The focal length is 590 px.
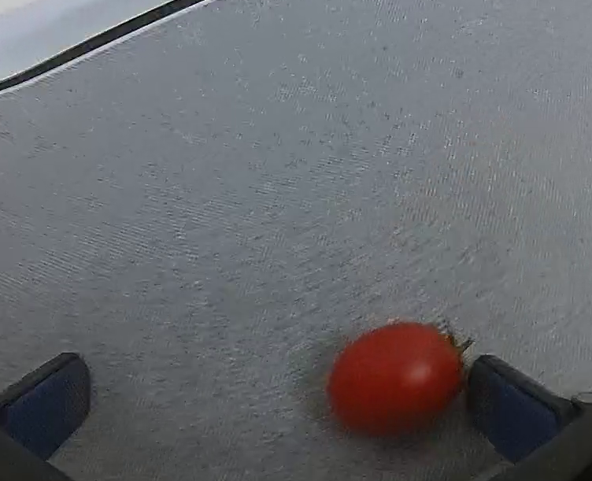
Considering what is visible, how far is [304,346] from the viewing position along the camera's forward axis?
0.161m

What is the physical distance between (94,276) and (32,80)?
0.096 metres

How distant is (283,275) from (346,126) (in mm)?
57

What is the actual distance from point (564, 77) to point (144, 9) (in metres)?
0.171

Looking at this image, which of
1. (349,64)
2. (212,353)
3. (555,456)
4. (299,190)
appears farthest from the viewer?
(349,64)

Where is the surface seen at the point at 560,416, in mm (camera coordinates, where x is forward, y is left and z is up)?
(97, -49, -33)

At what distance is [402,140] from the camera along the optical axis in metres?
0.190

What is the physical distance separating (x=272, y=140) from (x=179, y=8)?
0.081m

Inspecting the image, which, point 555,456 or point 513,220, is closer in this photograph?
point 555,456

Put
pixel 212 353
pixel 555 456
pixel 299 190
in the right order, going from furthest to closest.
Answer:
pixel 299 190 > pixel 212 353 > pixel 555 456

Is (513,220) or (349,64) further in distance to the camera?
(349,64)

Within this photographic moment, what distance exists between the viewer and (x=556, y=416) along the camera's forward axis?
0.321 feet

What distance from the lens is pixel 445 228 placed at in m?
0.175

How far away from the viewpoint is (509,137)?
0.188 metres

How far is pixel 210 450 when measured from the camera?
0.488 ft

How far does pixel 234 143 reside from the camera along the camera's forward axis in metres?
0.193

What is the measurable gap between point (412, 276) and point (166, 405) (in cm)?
7.9

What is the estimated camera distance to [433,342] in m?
0.141

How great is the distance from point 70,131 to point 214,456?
0.127 m

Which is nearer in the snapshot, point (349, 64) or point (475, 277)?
point (475, 277)

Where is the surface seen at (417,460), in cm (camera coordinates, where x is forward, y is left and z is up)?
(14.6, -3.2, -5.8)

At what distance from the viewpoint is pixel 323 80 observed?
0.203 m

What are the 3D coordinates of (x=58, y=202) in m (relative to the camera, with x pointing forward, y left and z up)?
(0.188, 0.081, 0.012)
